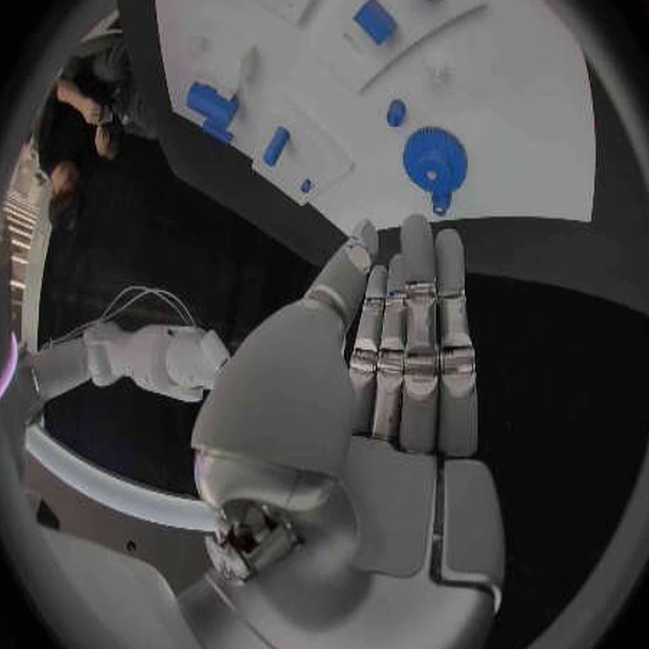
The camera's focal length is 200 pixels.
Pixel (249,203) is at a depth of 17.8 inches.
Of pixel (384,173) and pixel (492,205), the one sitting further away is pixel (384,173).
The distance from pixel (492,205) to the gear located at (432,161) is 3.1 inches.
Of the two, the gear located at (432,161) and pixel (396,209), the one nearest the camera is the gear located at (432,161).
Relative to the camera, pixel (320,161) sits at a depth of 8.0 inches.
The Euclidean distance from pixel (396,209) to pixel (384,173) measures 2.2 inches.
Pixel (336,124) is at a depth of 6.0 inches.
